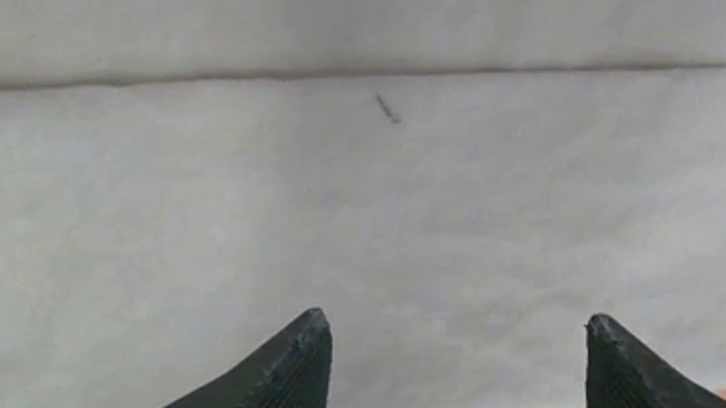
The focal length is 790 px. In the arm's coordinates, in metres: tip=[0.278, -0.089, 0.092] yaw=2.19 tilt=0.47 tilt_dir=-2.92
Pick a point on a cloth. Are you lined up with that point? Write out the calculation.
Cloth: pixel (53, 260)
Spot straight below the gripper: (401, 177)
Gap right in the image ≈ -0.096 m
Gap up in the image ≈ -0.018 m
Image right, in the arm's axes = (cos(yaw), sin(yaw)) = (cos(2.19), sin(2.19)) = (-0.580, 0.814)
Image up, in the arm's axes = (-sin(yaw), cos(yaw)) = (-0.814, -0.580)
Move = gap right × image right + gap up × image up = -0.096 × (-0.580, 0.814) + (-0.018) × (-0.814, -0.580) = (0.070, -0.068) m
Goal = tip + move = (0.278, -0.089) + (0.070, -0.068) = (0.348, -0.157) m
Length of the move = √(0.070² + (-0.068)²) = 0.098 m
Lined up (within 0.02 m)? 0.098 ≥ 0.02, so no
